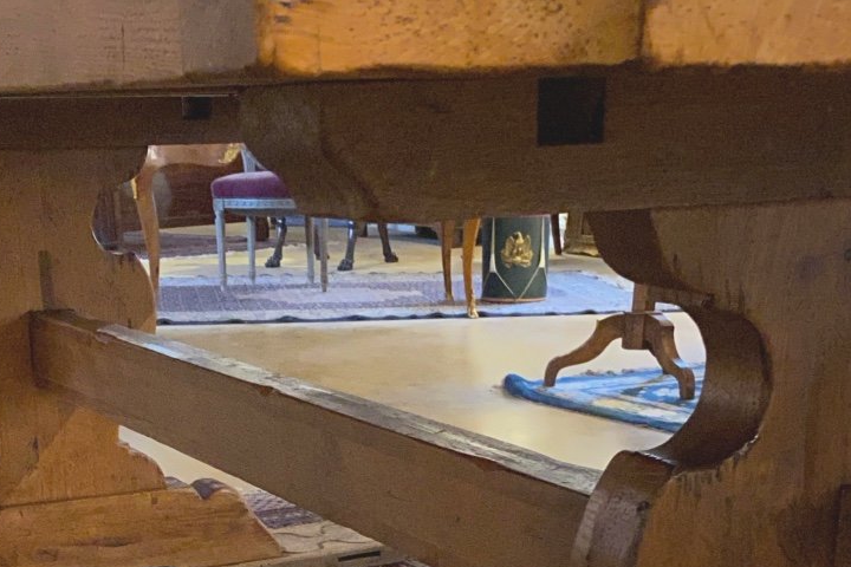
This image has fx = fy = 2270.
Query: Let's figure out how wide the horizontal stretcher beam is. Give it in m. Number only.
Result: 0.14
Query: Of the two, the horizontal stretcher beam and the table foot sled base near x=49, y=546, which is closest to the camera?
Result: horizontal stretcher beam
